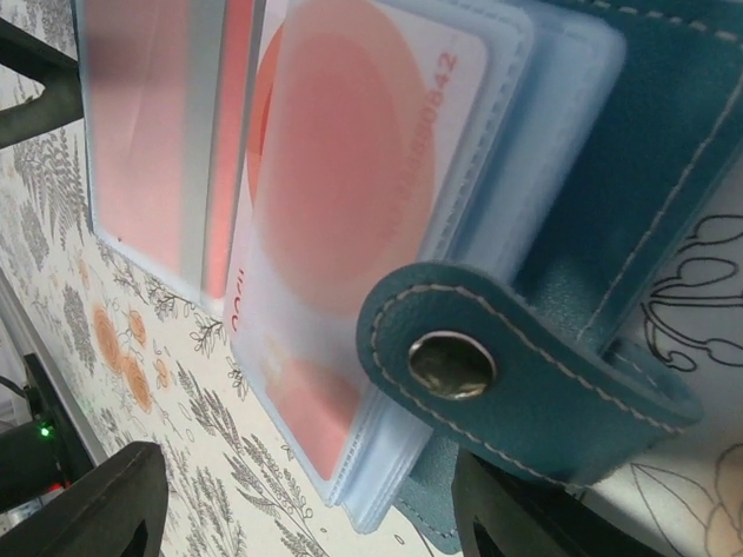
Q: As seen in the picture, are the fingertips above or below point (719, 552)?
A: Above
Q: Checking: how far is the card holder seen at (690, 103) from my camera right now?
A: 5.8 centimetres
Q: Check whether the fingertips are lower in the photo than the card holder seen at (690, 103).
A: Yes
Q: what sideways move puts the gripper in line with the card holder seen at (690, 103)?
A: Right: 4.3 centimetres
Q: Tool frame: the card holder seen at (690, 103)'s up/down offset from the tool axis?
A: Up: 6.6 centimetres
